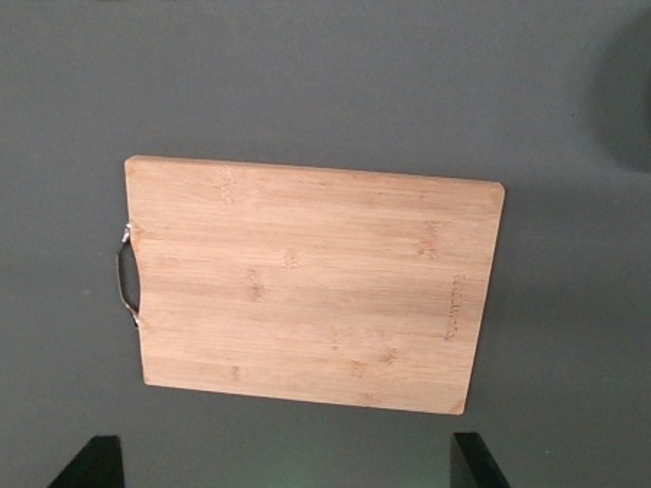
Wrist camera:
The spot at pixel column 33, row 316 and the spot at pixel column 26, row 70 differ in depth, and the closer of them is the spot at pixel column 26, row 70.
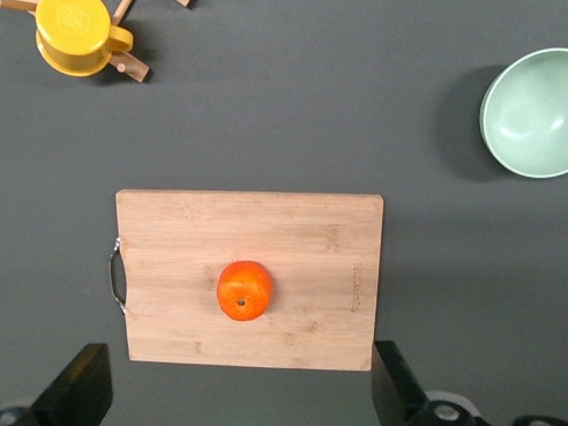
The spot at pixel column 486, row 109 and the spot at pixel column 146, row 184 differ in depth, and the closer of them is the spot at pixel column 486, row 109.
